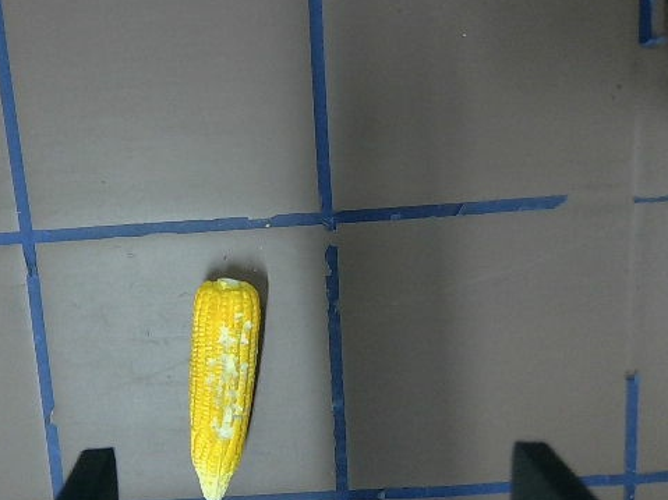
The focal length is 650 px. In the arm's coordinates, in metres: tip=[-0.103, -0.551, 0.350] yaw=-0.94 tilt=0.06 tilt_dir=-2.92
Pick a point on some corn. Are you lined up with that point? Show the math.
Corn: at (225, 307)
Spot straight below the gripper: (285, 232)
Gap right in the image ≈ -0.046 m
Gap up in the image ≈ -0.051 m
Image right, in the arm's axes = (cos(yaw), sin(yaw)) = (cos(-0.94), sin(-0.94)) = (0.590, -0.808)
Image up, in the arm's axes = (-sin(yaw), cos(yaw)) = (0.808, 0.590)
Move = gap right × image right + gap up × image up = -0.046 × (0.590, -0.808) + (-0.051) × (0.808, 0.590) = (-0.068, 0.007) m
Target = tip + move = (-0.103, -0.551) + (-0.068, 0.007) = (-0.171, -0.544) m
Distance to move = √((-0.068)² + 0.007²) = 0.068 m
Lined up (within 0.02 m)? 0.068 ≥ 0.02, so no
